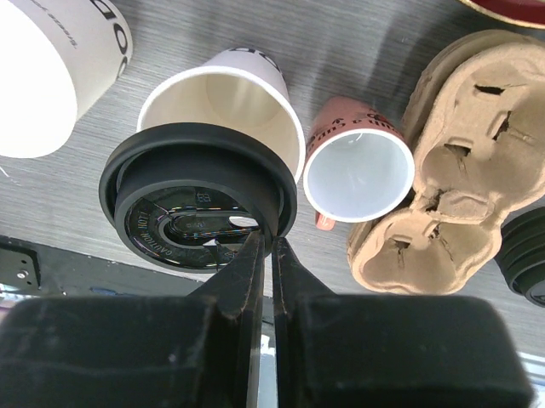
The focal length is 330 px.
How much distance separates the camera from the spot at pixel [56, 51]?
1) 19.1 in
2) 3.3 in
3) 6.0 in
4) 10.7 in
3
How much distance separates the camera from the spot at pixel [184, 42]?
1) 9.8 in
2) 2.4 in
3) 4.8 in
1
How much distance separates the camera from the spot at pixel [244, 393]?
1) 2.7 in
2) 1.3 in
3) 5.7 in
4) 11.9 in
1
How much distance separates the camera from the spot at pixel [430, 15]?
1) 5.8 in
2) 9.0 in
2
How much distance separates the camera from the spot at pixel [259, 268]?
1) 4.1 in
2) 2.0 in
1
